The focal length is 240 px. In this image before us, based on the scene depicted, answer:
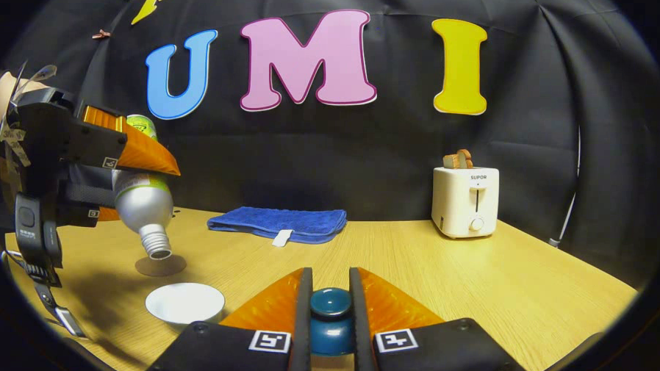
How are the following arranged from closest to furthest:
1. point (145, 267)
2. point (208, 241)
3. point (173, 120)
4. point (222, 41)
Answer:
1. point (145, 267)
2. point (208, 241)
3. point (222, 41)
4. point (173, 120)

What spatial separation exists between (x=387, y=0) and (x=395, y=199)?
0.64 meters

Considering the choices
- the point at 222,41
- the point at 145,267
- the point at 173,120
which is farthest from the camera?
the point at 173,120

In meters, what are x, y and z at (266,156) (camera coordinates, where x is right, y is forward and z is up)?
(-0.179, 0.639, 0.090)

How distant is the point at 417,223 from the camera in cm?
60.2

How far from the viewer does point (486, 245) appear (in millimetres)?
380

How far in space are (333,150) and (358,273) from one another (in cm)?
50.2

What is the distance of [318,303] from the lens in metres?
0.10

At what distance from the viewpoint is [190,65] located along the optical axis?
21.61 inches

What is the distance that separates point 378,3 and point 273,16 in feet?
0.98

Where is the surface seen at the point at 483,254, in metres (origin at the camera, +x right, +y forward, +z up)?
(0.277, 0.344, -0.148)

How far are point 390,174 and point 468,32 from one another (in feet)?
1.64

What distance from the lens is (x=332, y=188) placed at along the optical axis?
25.41 inches

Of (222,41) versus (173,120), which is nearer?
(222,41)

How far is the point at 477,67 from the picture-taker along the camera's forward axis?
17.46 inches

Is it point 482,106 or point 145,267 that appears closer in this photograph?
point 145,267

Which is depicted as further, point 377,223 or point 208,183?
point 208,183

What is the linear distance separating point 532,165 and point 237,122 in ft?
2.81

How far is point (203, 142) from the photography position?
647 millimetres

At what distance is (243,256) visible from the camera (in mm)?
406

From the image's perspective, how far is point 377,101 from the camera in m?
0.54

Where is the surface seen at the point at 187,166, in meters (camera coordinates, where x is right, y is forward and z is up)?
(-0.479, 0.687, 0.064)

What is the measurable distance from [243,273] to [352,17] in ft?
2.27
